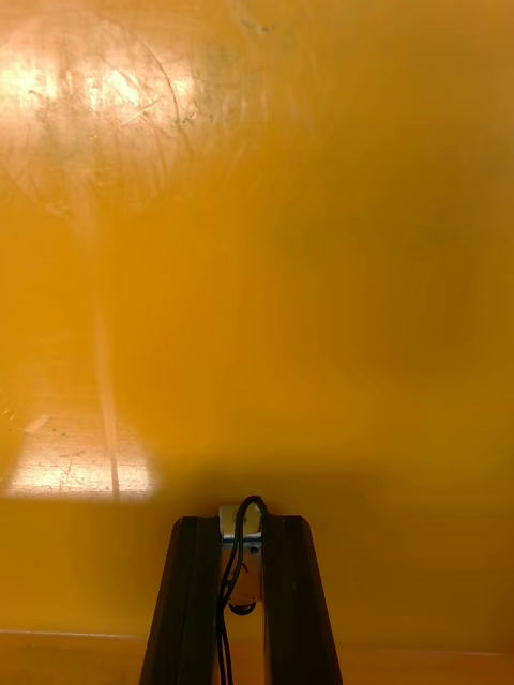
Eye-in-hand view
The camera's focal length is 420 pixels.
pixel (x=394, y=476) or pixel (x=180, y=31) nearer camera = pixel (x=180, y=31)
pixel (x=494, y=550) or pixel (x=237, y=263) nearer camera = pixel (x=237, y=263)
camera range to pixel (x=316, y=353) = 8.5 centimeters
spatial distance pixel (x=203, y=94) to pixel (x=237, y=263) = 2.8 centimeters
